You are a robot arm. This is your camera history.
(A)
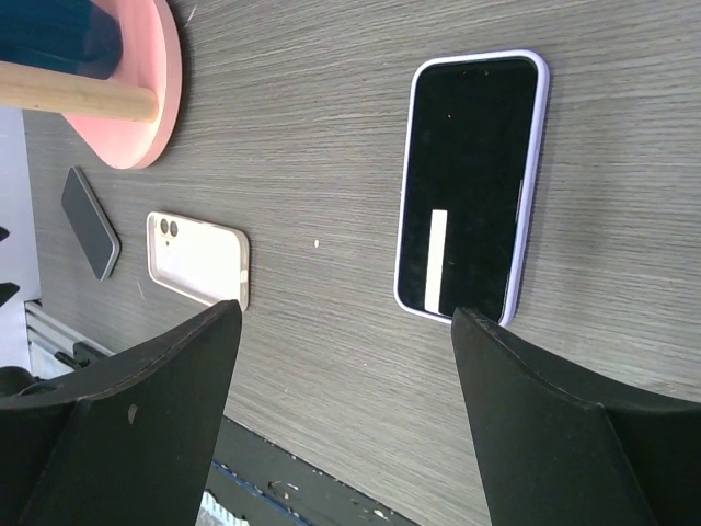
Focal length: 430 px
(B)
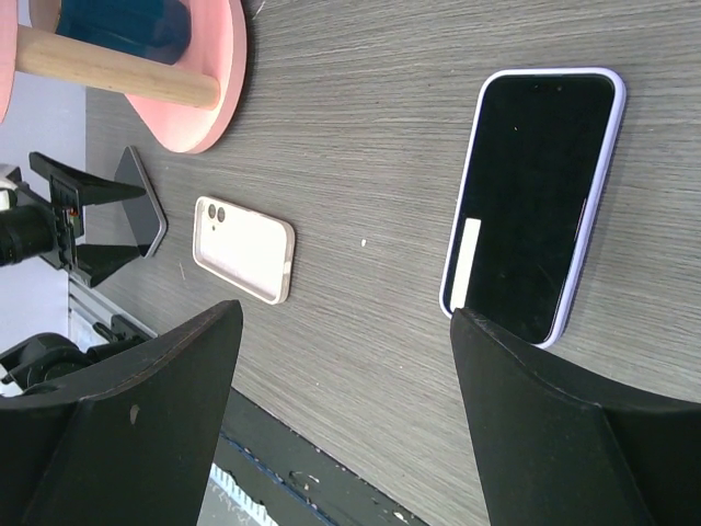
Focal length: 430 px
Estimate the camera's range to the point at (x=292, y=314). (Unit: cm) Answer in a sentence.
I'd say 38.5cm.
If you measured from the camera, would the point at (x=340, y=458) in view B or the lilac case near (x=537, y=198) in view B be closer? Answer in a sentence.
The lilac case near (x=537, y=198) in view B sits closer.
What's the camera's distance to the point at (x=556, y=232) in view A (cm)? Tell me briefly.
22.5cm.
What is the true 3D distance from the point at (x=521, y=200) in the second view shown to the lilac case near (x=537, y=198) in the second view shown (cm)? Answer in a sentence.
My estimate is 0.9cm.
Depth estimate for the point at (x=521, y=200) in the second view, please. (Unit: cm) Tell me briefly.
Looks like 23.8cm.
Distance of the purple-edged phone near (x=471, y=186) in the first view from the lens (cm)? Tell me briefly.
Depth: 23.7cm.
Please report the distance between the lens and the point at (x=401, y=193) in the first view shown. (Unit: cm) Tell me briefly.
27.6cm, roughly.
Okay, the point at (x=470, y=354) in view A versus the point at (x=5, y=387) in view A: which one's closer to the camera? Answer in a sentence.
The point at (x=470, y=354) in view A is nearer the lens.
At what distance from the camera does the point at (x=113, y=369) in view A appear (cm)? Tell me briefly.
8.5cm from the camera.
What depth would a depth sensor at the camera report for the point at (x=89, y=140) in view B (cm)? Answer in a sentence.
It's 66.1cm away.
